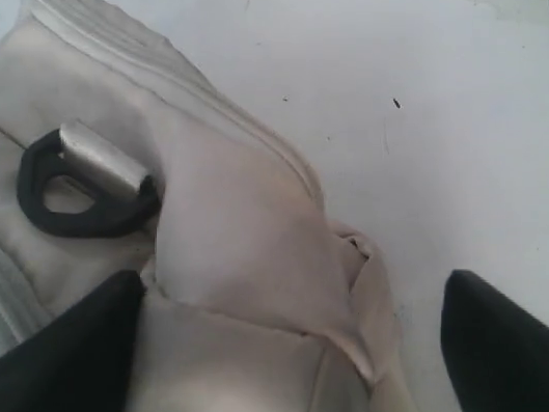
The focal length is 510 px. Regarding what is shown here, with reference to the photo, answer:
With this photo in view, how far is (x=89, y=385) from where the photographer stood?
93mm

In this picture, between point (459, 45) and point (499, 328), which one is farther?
point (459, 45)

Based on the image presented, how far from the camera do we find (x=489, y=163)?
24.7 cm

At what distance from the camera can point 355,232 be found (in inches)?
10.39

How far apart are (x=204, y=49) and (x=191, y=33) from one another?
17 millimetres

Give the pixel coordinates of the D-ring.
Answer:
(82,185)

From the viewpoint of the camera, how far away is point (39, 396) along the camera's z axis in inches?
2.95

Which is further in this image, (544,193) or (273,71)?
(273,71)

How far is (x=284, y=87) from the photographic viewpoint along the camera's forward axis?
0.999 ft

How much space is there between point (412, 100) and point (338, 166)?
2.09 inches

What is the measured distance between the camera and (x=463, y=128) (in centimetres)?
25.7

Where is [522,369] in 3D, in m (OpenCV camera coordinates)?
(0.040, 0.026, 0.084)

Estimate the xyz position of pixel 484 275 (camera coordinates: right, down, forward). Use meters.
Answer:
(0.096, 0.032, 0.236)

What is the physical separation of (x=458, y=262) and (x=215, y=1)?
8.96 inches

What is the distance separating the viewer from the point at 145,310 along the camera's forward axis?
11.4cm

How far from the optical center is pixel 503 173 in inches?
9.59

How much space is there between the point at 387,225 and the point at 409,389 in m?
0.076
